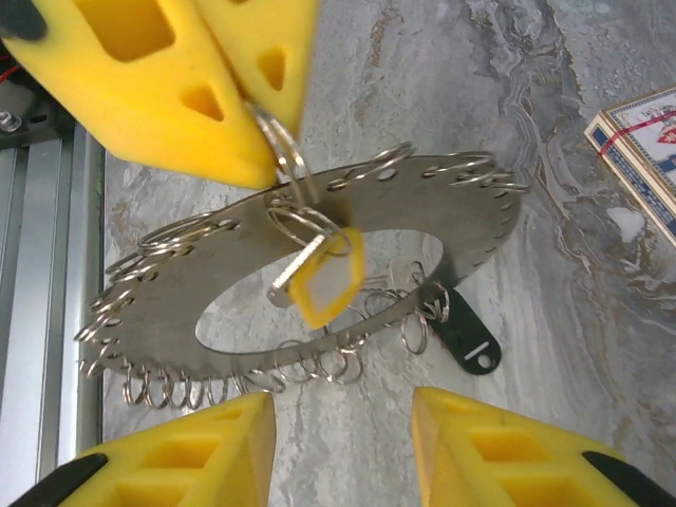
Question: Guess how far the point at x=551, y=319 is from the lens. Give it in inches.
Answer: Around 8.2 inches.

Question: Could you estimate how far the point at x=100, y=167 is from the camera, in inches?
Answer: Around 10.5 inches.

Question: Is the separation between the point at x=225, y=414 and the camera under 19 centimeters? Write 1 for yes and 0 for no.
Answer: 1

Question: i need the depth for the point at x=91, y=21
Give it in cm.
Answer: Around 5.7 centimeters.

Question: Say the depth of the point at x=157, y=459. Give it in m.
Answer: Around 0.069 meters.

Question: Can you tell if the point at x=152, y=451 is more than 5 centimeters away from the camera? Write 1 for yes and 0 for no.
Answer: 1

